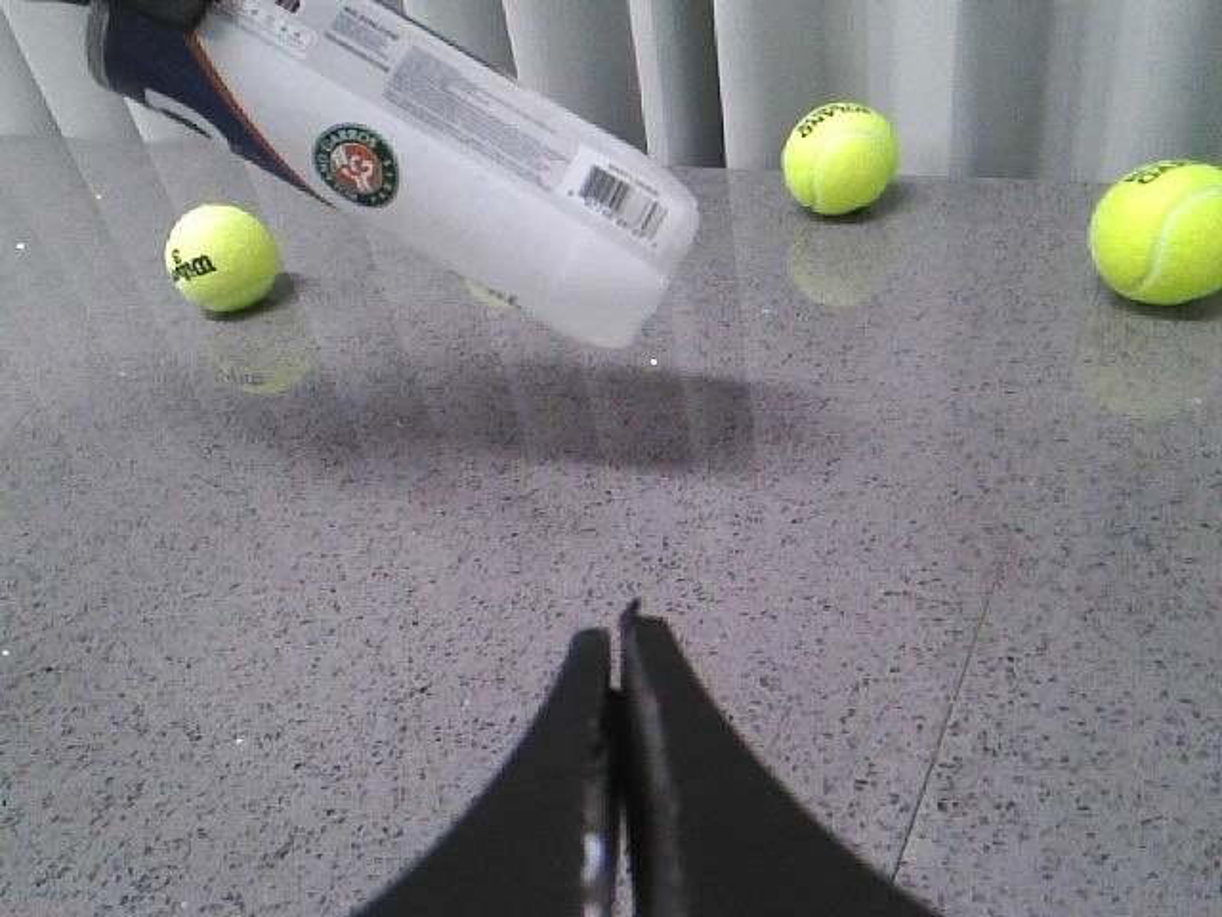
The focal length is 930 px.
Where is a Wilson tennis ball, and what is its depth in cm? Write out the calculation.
Position in the image: (222, 256)
Endpoints: (199, 303), (244, 213)
Apparent span = √((244 - 199)² + (303 - 213)²) = 101 px
Physical span ≈ 6.4 cm
Distance from the camera = focal length × physical span / apparent span = 930 × 6.4 / 101 = 58.9 cm
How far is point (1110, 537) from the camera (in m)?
0.325
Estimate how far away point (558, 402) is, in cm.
45.9
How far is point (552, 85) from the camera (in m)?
0.743
